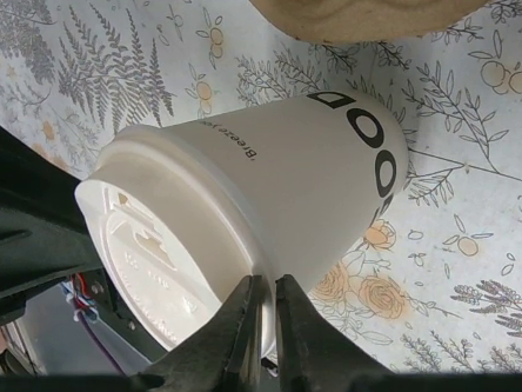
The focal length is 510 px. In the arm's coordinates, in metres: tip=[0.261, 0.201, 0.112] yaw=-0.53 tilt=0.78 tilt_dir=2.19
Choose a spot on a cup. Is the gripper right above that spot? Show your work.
Cup: pixel (227, 197)
Spot straight below the gripper: (314, 245)
Gap right in the picture ≈ -0.013 m
Gap up in the picture ≈ 0.024 m
Picture right, in the arm's axes = (cos(yaw), sin(yaw)) = (cos(-0.53), sin(-0.53)) = (0.863, -0.506)
Picture up, in the arm's axes = (-sin(yaw), cos(yaw)) = (0.506, 0.863)
Move = gap right × picture right + gap up × picture up = -0.013 × (0.863, -0.506) + 0.024 × (0.506, 0.863) = (0.001, 0.027) m
Target = tip + move = (0.261, 0.201) + (0.001, 0.027) = (0.262, 0.228) m
Distance to move = √(0.001² + 0.027²) = 0.027 m
Lined up (within 0.02 m)? 0.027 ≥ 0.02, so no
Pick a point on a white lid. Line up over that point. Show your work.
White lid: pixel (172, 244)
Spot straight below the gripper: (314, 245)
Gap right in the picture ≈ -0.022 m
Gap up in the picture ≈ 0.012 m
Picture right, in the arm's axes = (cos(yaw), sin(yaw)) = (cos(-0.53), sin(-0.53)) = (0.863, -0.506)
Picture up, in the arm's axes = (-sin(yaw), cos(yaw)) = (0.506, 0.863)
Move = gap right × picture right + gap up × picture up = -0.022 × (0.863, -0.506) + 0.012 × (0.506, 0.863) = (-0.013, 0.021) m
Target = tip + move = (0.261, 0.201) + (-0.013, 0.021) = (0.248, 0.222) m
Distance to move = √((-0.013)² + 0.021²) = 0.025 m
Lined up before the move (within 0.02 m)? 0.025 ≥ 0.02, so no
